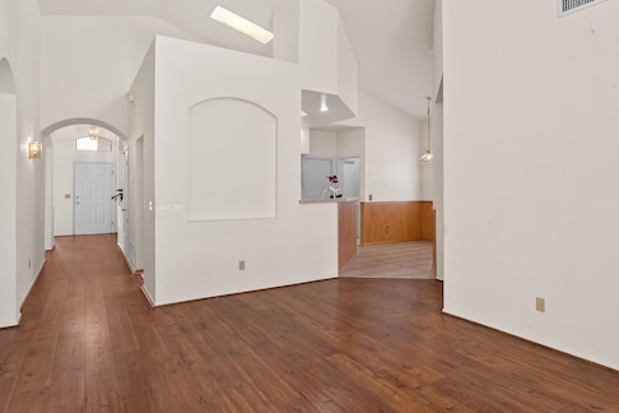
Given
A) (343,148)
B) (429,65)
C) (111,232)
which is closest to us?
(429,65)

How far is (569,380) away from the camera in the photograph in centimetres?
233

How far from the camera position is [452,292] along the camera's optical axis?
3.64m

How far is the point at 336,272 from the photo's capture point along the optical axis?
17.7 ft

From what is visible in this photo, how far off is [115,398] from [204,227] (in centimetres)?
225

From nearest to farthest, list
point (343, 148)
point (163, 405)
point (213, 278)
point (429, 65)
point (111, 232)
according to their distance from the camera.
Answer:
point (163, 405)
point (213, 278)
point (429, 65)
point (343, 148)
point (111, 232)

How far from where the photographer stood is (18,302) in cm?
396

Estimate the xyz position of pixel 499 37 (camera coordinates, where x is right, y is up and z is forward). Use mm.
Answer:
(1641, 1453, 3089)

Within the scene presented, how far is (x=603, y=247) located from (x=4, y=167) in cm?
500

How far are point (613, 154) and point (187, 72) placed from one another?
405cm

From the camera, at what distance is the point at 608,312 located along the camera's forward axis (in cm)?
246

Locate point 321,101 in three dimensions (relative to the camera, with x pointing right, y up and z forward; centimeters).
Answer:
(20, 160, 571)

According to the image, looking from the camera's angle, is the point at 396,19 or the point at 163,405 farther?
the point at 396,19

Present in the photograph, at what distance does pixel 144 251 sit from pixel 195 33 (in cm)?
428

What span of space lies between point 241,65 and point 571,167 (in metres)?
3.63

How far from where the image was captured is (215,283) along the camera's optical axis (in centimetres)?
450

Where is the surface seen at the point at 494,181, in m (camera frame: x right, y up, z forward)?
(1.63, 0.22, 3.19)

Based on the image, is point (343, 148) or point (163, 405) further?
point (343, 148)

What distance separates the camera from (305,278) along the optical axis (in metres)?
5.09

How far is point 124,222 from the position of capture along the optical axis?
7.79m

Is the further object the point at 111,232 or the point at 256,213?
the point at 111,232

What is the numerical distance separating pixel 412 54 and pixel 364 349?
4.92m

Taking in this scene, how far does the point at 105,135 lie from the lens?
1153cm
